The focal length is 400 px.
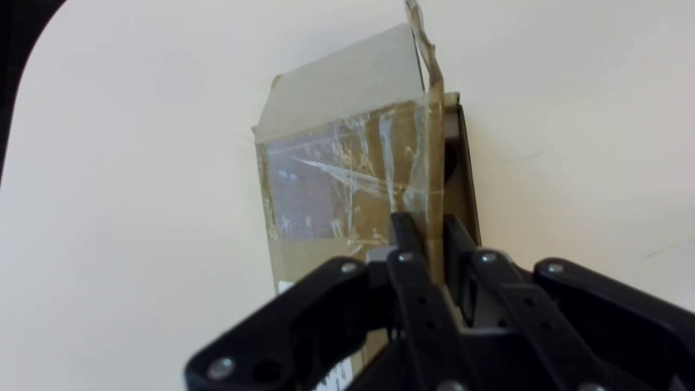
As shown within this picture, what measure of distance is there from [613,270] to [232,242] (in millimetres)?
257

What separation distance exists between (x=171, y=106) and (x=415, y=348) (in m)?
0.29

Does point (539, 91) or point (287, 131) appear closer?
point (287, 131)

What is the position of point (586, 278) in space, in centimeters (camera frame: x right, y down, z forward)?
(6.8, 2.4, 11.5)

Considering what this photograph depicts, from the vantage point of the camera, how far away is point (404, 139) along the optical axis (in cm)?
17.5

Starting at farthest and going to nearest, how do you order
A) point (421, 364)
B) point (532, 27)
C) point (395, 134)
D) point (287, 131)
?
point (532, 27) > point (287, 131) > point (395, 134) > point (421, 364)

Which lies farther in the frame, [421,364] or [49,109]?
[49,109]

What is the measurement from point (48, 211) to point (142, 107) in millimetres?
131

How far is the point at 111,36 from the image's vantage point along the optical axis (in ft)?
1.05

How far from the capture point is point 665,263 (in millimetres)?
233

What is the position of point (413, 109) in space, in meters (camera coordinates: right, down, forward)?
(0.027, -0.038, 0.173)

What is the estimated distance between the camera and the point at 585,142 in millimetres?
241

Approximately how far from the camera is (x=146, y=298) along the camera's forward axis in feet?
1.07

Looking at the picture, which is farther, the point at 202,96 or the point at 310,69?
the point at 202,96

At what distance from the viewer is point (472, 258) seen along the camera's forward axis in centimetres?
12.8

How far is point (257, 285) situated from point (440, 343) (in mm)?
238

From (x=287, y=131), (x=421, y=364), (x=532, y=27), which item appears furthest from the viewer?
(x=532, y=27)

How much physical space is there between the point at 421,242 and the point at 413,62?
0.08 meters

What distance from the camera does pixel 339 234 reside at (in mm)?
200

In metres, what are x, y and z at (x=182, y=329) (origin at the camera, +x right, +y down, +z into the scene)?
(-0.134, 0.106, 0.318)

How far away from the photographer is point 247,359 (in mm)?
85

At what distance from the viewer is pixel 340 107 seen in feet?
0.65

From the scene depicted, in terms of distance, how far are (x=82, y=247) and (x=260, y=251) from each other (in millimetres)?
165
